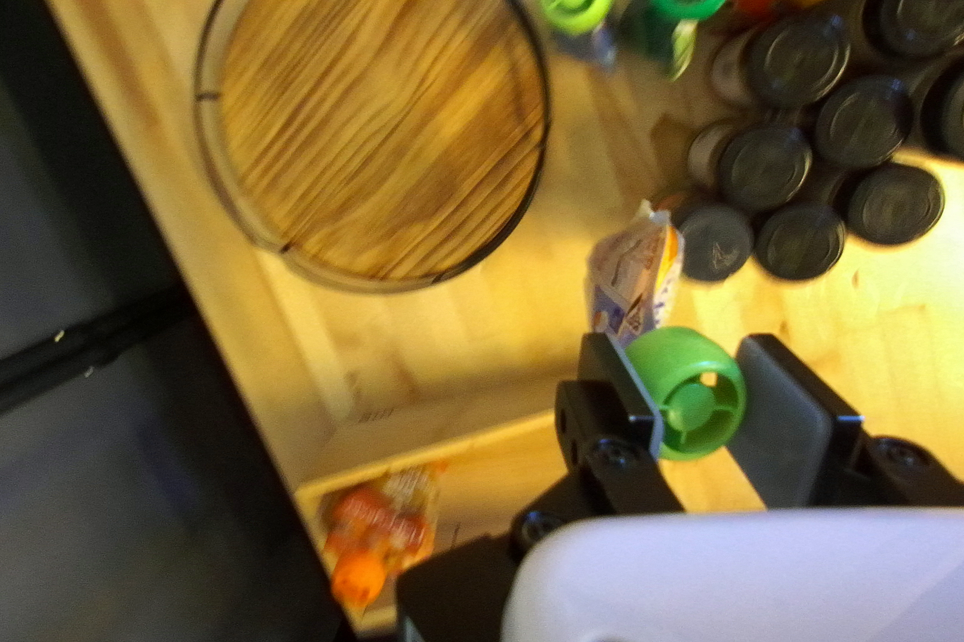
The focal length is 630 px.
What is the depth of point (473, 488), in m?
0.54
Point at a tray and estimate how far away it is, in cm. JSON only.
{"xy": [384, 119], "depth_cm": 42.6}
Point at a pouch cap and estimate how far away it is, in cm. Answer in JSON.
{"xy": [702, 370], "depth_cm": 14.3}
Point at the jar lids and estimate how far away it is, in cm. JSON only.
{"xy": [802, 242], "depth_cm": 32.7}
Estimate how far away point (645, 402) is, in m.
0.12
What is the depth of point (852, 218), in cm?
32.0
